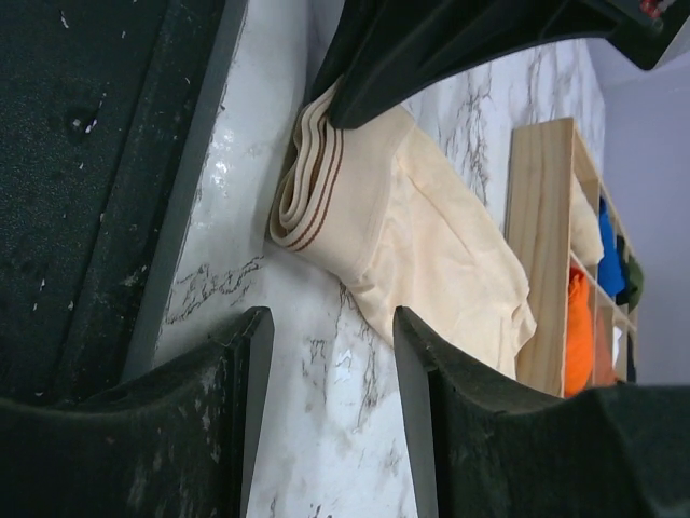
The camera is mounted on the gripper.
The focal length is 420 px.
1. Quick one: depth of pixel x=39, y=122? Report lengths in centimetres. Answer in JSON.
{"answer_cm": 10}
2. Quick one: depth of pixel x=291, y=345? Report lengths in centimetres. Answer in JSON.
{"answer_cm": 17}
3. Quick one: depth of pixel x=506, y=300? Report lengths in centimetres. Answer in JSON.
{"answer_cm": 28}
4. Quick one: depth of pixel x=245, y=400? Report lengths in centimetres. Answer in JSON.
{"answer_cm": 11}
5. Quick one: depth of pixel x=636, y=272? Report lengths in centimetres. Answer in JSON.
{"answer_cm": 59}
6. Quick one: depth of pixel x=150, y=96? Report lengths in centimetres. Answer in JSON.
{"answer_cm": 13}
